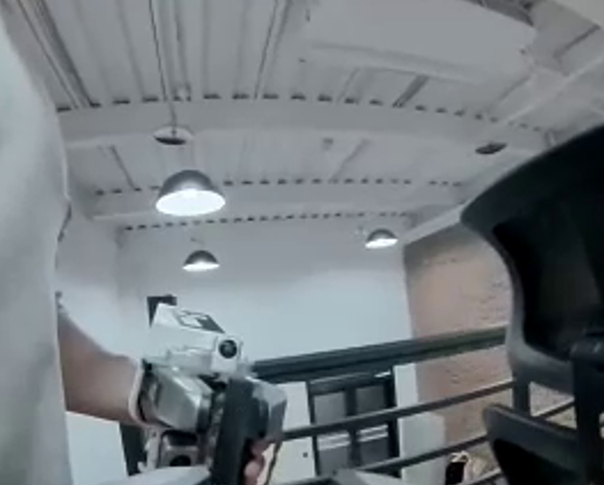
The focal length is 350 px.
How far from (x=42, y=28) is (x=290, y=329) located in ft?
16.92

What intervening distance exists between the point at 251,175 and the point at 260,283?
77.13 inches

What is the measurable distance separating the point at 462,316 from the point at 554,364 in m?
6.03

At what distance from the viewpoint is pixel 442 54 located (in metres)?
2.19

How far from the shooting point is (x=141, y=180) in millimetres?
4164

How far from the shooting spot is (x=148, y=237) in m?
5.46

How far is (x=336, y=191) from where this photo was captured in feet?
16.94

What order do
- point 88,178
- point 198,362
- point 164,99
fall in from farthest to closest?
point 88,178 > point 164,99 > point 198,362

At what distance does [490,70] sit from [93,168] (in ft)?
13.03

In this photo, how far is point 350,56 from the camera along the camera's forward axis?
2.19 meters

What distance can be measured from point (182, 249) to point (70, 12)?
4.20 meters

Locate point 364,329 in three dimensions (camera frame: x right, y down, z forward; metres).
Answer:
(1.141, 1.557, 6.101)

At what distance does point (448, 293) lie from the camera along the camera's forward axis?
5937 millimetres

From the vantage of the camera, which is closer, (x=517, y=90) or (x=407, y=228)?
(x=517, y=90)

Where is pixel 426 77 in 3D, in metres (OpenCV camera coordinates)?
(1.083, -1.467, 2.931)

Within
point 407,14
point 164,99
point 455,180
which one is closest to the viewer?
point 407,14

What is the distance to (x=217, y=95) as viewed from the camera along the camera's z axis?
2873 mm

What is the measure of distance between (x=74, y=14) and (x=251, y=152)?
2.40 meters

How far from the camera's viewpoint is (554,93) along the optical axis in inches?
96.48

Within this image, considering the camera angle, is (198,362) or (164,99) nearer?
(198,362)

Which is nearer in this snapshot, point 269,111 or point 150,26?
point 150,26

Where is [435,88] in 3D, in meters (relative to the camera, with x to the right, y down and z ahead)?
(1.227, -1.444, 3.097)

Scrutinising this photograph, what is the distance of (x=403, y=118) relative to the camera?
3.35 metres
